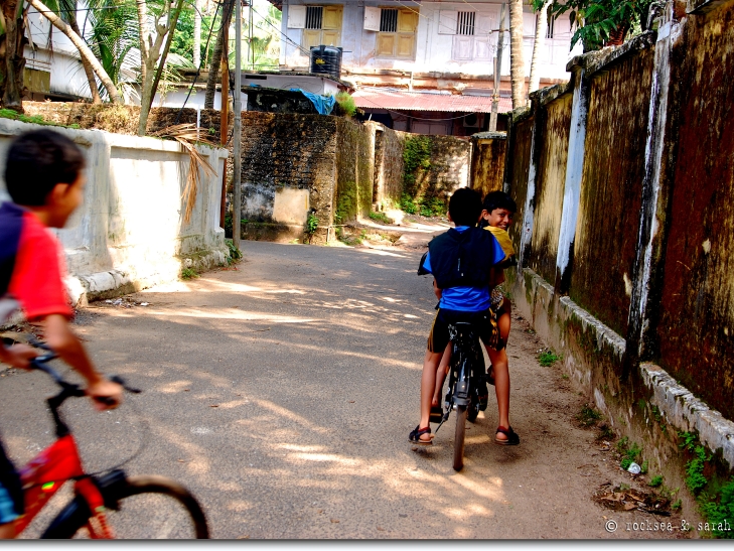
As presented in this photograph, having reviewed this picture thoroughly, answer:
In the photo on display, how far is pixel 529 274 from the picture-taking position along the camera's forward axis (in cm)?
927

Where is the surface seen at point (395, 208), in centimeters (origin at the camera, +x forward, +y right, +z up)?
(2415, 89, 213)

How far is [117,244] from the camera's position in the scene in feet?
30.3

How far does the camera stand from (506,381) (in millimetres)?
4819

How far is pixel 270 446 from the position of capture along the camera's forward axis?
14.9 ft

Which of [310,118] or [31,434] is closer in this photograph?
[31,434]

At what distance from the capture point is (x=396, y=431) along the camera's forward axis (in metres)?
4.97

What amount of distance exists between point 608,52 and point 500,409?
349 cm

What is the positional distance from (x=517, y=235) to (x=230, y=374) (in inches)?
245

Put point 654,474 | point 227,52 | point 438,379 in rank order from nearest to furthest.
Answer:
point 654,474
point 438,379
point 227,52

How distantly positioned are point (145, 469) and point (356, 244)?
46.4 feet

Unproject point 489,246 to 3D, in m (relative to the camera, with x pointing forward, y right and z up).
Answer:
(4.48, 0.72, 0.17)

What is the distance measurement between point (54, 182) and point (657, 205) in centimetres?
342

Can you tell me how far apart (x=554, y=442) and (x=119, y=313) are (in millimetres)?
5072

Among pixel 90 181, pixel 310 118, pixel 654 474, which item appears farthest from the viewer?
pixel 310 118

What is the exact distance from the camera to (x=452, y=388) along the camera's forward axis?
4670 mm

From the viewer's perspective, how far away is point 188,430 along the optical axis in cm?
472

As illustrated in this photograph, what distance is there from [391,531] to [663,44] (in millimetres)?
3402

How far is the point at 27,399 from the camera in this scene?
511 centimetres

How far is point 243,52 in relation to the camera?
137ft

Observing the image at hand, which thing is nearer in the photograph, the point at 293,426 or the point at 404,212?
the point at 293,426

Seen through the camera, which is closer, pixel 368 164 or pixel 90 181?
pixel 90 181

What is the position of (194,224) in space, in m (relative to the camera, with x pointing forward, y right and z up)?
(11.91, -2.67, 0.80)
